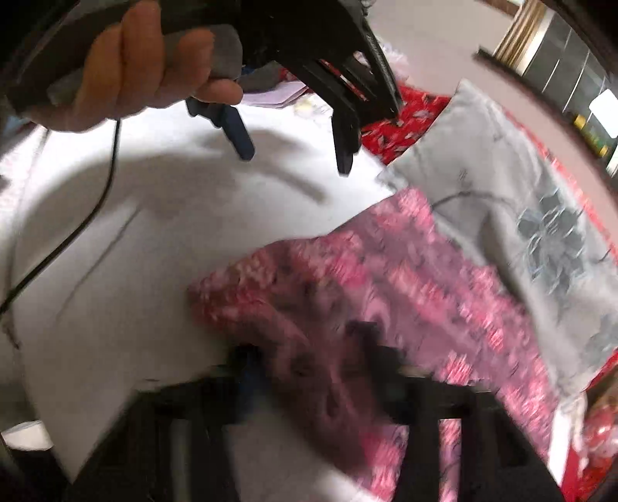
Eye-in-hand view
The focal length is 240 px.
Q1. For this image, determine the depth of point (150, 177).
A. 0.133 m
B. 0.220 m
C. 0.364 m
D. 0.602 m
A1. A

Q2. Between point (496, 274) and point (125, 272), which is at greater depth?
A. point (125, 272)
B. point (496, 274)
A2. B

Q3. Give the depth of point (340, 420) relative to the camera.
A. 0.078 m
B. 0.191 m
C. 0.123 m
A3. A

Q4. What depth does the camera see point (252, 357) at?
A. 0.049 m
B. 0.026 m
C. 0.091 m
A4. C

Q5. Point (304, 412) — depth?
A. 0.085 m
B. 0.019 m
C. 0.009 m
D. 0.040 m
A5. A

